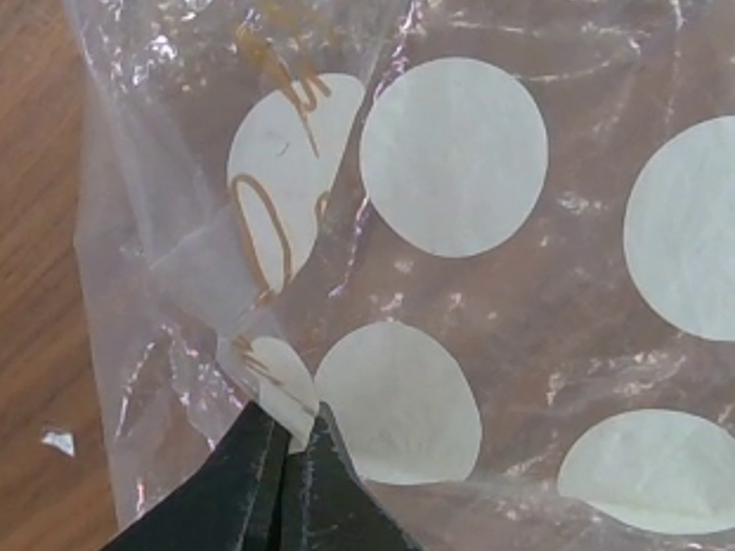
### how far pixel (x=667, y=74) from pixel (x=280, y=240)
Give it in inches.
Around 3.1 inches

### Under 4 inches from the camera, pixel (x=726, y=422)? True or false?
False

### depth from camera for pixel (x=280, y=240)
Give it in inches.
Around 7.1 inches

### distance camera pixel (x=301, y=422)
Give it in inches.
Around 5.2 inches

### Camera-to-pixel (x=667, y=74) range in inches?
Around 6.6 inches

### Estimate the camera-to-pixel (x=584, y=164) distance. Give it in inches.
Around 6.9 inches

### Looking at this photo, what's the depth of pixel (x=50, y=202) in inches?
Around 7.1 inches

